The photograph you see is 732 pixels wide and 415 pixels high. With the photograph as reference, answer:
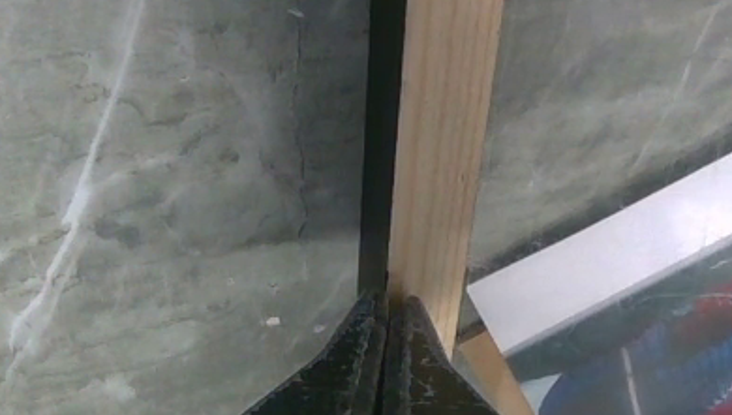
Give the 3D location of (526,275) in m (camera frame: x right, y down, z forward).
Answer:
(0.036, 0.015, 0.179)

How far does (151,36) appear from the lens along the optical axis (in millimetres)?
128

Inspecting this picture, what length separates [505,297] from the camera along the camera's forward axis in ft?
0.594

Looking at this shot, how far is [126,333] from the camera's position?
16.2cm

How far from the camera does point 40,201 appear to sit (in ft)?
0.459

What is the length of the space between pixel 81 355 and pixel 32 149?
0.048 metres

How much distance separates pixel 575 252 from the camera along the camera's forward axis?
0.589 feet

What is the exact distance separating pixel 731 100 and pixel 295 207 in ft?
0.312

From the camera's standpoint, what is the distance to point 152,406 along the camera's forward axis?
177mm

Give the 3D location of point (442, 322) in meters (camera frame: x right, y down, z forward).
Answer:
(0.015, 0.022, 0.152)

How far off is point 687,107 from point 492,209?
47mm

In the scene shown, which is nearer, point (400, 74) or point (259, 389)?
point (400, 74)

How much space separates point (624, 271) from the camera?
0.187 m

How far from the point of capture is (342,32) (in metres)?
0.136

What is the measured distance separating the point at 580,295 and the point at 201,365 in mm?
87

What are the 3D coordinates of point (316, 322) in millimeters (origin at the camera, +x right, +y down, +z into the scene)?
(-10, 25, 175)

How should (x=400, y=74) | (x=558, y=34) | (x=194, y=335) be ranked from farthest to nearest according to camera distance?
(x=194, y=335) → (x=558, y=34) → (x=400, y=74)

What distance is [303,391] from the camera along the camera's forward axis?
97 mm

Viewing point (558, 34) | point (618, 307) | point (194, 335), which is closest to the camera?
point (558, 34)

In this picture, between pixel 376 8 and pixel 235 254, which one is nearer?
pixel 376 8

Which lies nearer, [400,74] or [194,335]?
[400,74]

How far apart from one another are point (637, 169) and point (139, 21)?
0.348 feet
